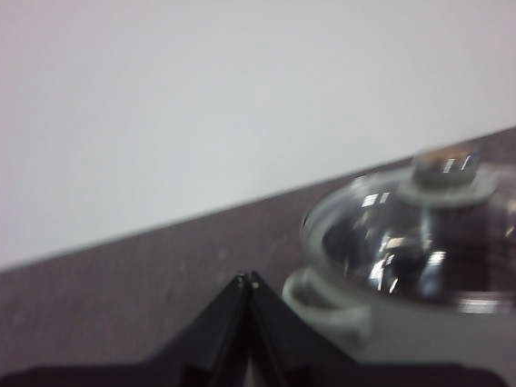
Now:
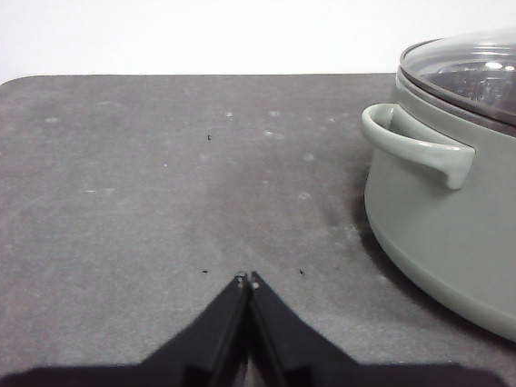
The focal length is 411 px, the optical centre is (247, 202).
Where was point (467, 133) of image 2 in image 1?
[362, 297]
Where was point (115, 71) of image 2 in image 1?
[70, 247]
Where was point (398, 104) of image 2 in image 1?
[310, 270]
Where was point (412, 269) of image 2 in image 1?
out of view
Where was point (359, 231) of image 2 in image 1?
hidden
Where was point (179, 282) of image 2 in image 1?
out of view
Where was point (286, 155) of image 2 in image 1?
hidden
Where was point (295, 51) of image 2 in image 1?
[228, 188]
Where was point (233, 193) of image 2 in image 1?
hidden
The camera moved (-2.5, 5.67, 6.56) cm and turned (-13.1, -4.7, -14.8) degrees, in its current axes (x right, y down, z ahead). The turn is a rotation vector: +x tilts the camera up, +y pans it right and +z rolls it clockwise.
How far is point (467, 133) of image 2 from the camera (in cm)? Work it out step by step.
Match in image 1: (362, 297)
Lens distortion: small
Without the rotation = (362, 297) rotated by (13.1, 4.7, 14.8) degrees = (378, 234)
Disparity in y = 234 - 133 = 101 px
Pixels from centre = 234 - 202 = 32 px
Depth = (focal length * move down - pixels from centre * move ahead) / disparity = (411 * 5.67 - 32 * 6.56) / 101 = (2330.37 - 209.92) / 101 = 2120.45 / 101 = 21.0 cm
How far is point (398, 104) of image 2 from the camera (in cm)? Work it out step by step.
Match in image 1: (310, 270)
Lens distortion: small
Without the rotation = (310, 270) rotated by (13.1, 4.7, 14.8) degrees = (336, 195)
Disparity in y = 195 - 104 = 91 px
Pixels from centre = 195 - 202 = -7 px
Depth = (focal length * move down - pixels from centre * move ahead) / disparity = (411 * 5.67 - (-7) * 6.56) / 91 = (2330.37 - (-45.92)) / 91 = 2376.29 / 91 = 26.1 cm
